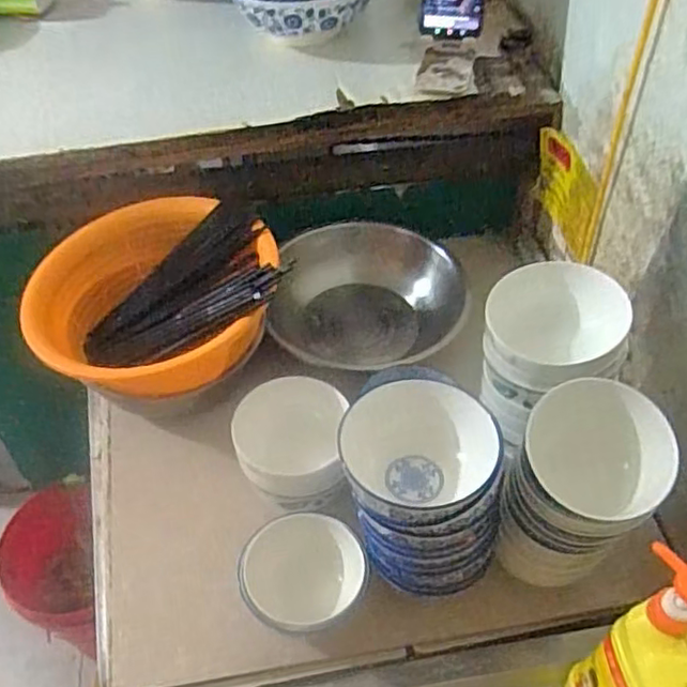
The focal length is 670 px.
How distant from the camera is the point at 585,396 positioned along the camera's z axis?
0.568 metres

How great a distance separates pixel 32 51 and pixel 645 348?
3.120ft

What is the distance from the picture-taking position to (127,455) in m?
0.795

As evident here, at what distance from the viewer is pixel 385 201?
103.2 centimetres

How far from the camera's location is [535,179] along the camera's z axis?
99.4cm

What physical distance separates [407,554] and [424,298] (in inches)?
18.00

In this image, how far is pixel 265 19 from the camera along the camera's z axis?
968 mm

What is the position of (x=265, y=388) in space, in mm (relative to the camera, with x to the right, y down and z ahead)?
(-86, 58, 723)

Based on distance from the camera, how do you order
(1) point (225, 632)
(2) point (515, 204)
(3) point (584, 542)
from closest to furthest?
(3) point (584, 542) < (1) point (225, 632) < (2) point (515, 204)

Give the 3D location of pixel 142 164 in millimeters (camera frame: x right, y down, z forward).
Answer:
(-256, -210, 893)

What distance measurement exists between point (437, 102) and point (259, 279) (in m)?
0.355

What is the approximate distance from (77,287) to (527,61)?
667 millimetres

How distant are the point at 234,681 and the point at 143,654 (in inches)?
3.75

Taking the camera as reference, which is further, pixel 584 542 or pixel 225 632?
pixel 225 632

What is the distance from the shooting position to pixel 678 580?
464 mm

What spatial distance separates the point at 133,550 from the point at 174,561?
52 millimetres

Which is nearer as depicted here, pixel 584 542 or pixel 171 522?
pixel 584 542

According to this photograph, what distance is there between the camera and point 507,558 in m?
0.643

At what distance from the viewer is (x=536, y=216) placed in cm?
102.4

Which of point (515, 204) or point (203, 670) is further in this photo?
point (515, 204)

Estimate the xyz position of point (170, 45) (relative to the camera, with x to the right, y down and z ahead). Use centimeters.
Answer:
(-25.4, -40.8, 105.7)

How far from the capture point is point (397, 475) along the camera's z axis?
571mm

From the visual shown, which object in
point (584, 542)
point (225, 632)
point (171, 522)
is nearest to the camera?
point (584, 542)
